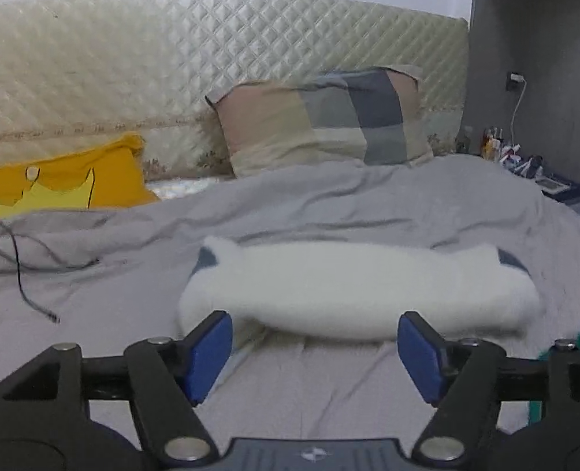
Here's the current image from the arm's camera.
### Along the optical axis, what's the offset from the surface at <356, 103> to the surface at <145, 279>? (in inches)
-21.8

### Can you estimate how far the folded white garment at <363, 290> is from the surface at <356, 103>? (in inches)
31.9

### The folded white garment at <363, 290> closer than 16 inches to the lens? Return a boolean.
False

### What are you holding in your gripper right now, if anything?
Nothing

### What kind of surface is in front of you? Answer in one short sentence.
It is a bed covered with a grey sheet.

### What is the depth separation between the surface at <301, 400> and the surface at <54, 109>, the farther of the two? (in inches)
20.6

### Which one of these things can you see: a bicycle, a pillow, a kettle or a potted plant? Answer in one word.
Pillow

